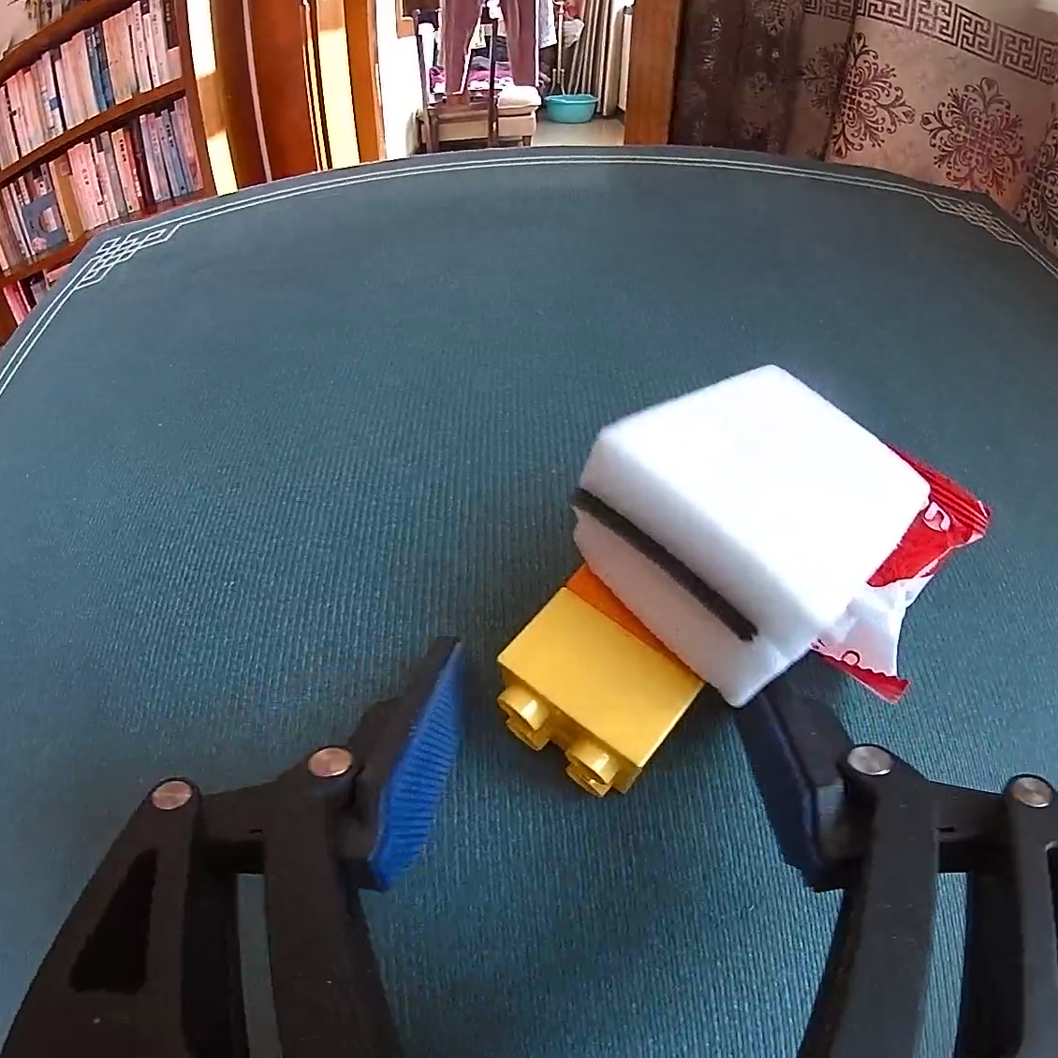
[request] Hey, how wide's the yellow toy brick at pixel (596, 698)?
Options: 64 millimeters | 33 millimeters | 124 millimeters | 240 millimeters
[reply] 33 millimeters
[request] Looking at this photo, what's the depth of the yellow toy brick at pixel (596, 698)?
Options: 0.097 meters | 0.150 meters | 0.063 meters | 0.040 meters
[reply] 0.097 meters
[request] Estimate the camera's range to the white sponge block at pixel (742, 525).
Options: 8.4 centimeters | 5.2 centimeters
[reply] 8.4 centimeters
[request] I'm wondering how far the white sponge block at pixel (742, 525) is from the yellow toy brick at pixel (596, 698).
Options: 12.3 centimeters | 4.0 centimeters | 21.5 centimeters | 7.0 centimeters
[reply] 4.0 centimeters
